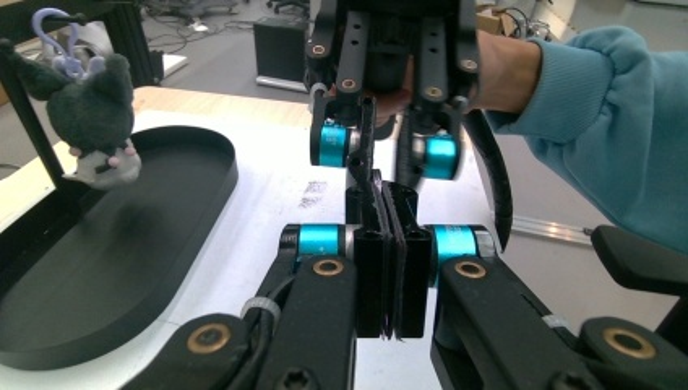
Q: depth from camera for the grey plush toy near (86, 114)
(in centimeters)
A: 29.6 cm from the camera.
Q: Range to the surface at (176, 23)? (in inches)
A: The depth is 114.2 in.
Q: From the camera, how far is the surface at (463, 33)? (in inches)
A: About 6.1 in.
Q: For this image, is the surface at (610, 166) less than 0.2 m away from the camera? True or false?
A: False
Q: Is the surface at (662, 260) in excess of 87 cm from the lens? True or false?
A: False
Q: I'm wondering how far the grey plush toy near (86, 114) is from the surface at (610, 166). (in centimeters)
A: Estimated: 42.5 cm.
